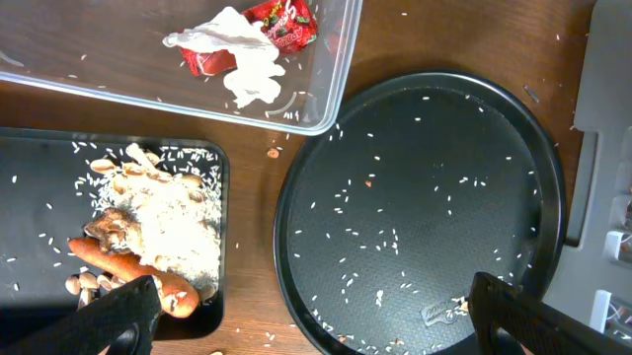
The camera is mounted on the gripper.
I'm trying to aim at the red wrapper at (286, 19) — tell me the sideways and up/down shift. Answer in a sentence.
Depth aside, aligning with the red wrapper at (286, 19) needs a move of 2.9 cm left and 7.5 cm up.

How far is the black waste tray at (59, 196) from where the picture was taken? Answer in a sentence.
The black waste tray at (59, 196) is at a depth of 29.7 cm.

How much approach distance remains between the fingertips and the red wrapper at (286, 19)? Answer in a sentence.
The fingertips would come level with the red wrapper at (286, 19) after a forward move of 27.0 cm.

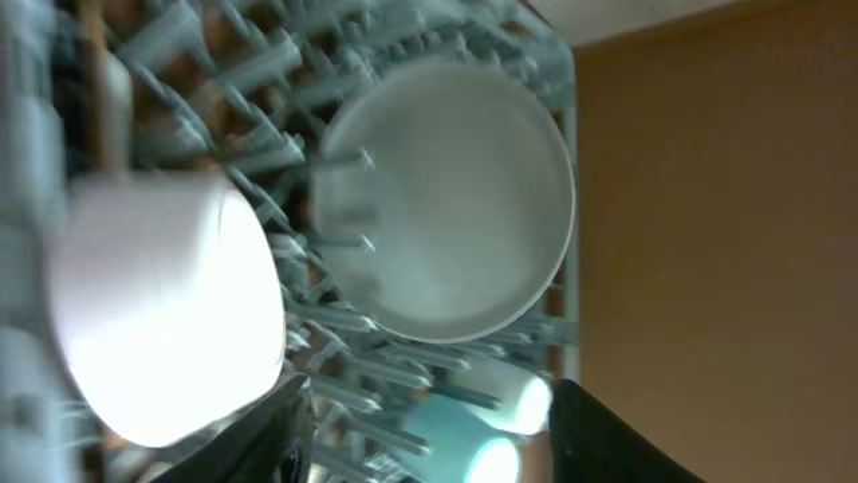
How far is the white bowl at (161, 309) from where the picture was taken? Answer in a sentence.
The white bowl at (161, 309) is at a depth of 17.3 cm.

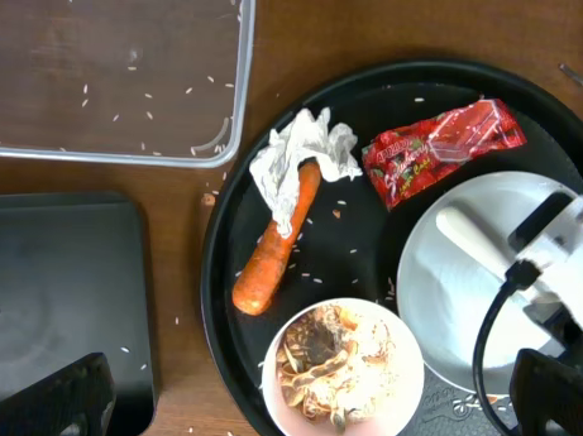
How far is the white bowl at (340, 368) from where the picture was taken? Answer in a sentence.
The white bowl at (340, 368) is at a depth of 32.3 cm.

